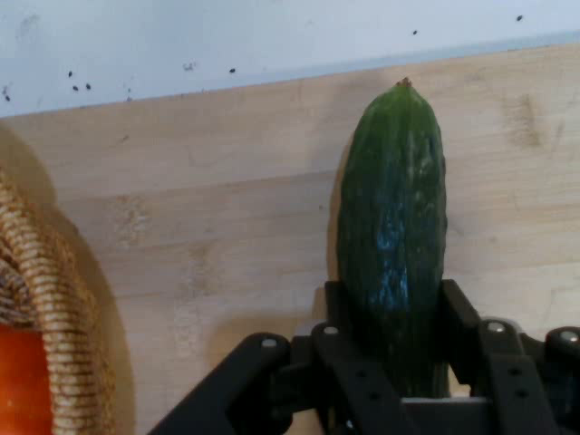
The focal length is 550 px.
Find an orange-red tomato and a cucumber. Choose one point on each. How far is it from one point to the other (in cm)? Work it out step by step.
Orange-red tomato: at (24, 396), depth ≈ 17.7 cm
Cucumber: at (391, 215), depth ≈ 16.2 cm
Offset across the image ≈ 12.9 cm
Depth offset = 17.7 − 16.2 = 1.5 cm
Distance = √(offset across the image² + depth offset²) = √(12.9² + 1.5²) = 13.0 cm
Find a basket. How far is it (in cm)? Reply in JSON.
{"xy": [45, 298], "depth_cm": 16.0}
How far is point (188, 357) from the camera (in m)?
0.23
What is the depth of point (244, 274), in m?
0.23
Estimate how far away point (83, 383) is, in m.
0.16
